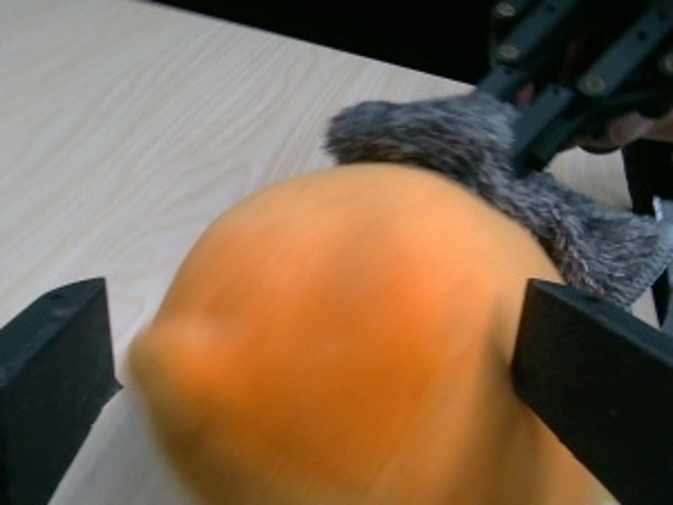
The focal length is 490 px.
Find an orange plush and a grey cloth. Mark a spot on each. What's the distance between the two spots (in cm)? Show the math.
Orange plush: at (346, 429), depth ≈ 9.0 cm
Grey cloth: at (445, 135), depth ≈ 15.8 cm
Gap across the image ≈ 8.5 cm
Depth gap = 15.8 - 9.0 = 6.8 cm
Distance = √(gap across the image² + depth gap²) = √(8.5² + 6.8²) = 10.9 cm
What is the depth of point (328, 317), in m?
0.10
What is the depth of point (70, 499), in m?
0.16
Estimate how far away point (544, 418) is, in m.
0.09
